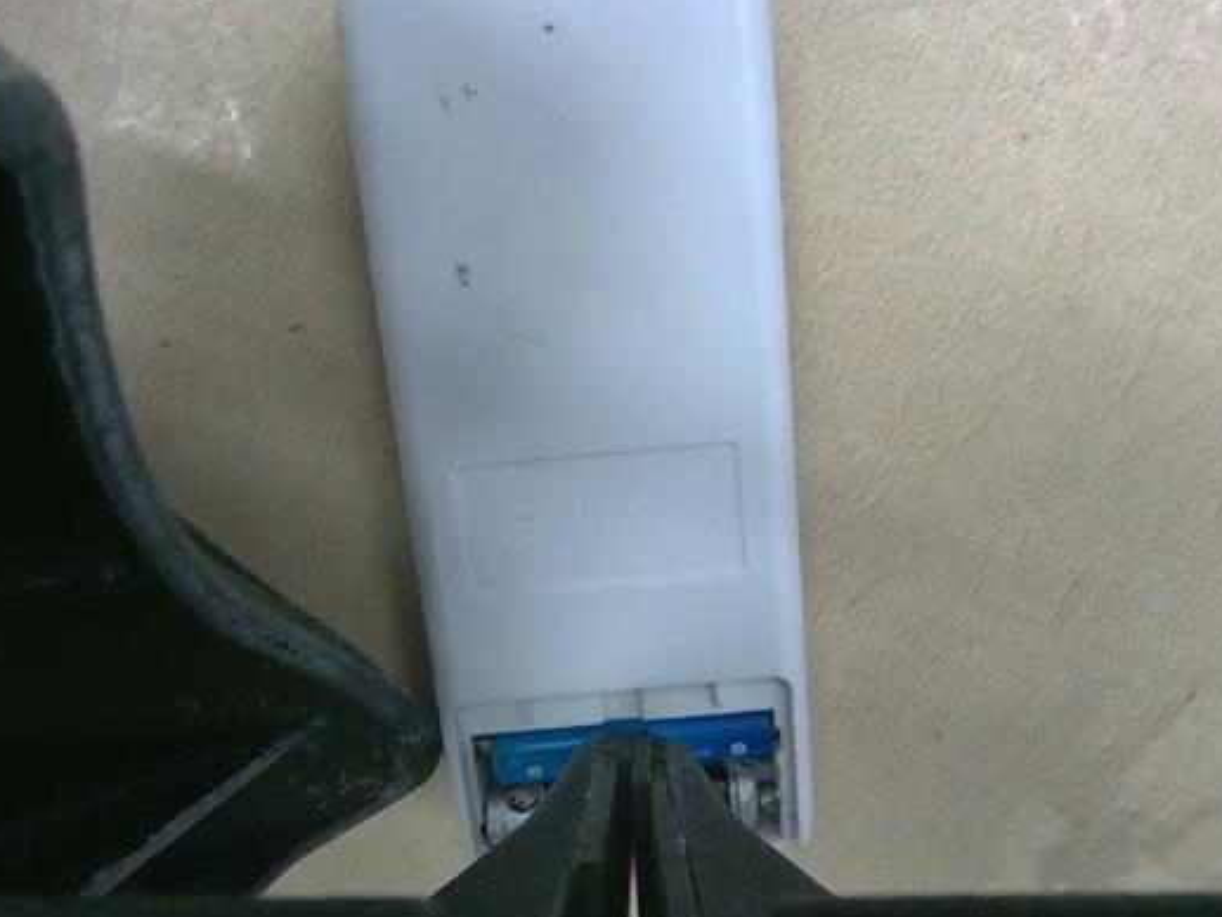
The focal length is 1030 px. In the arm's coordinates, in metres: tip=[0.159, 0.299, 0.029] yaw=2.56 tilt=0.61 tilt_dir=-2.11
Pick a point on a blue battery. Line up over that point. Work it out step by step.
Blue battery: pixel (729, 738)
Spot straight below the gripper: (638, 709)
Gap right in the image ~ 0.014 m
Gap up in the image ~ 0.001 m
Image right, in the arm's axes = (cos(yaw), sin(yaw)) = (cos(2.56), sin(2.56)) = (-0.836, 0.549)
Image up, in the arm's axes = (-sin(yaw), cos(yaw)) = (-0.549, -0.836)
Move = gap right * image right + gap up * image up = 0.014 * (-0.836, 0.549) + 0.001 * (-0.549, -0.836) = (-0.012, 0.007) m
Goal = tip + move = (0.159, 0.299) + (-0.012, 0.007) = (0.147, 0.306) m
Distance to move = sqrt((-0.012)**2 + 0.007**2) = 0.014 m
Lined up before moving (within 0.02 m)? 0.014 < 0.02, so yes
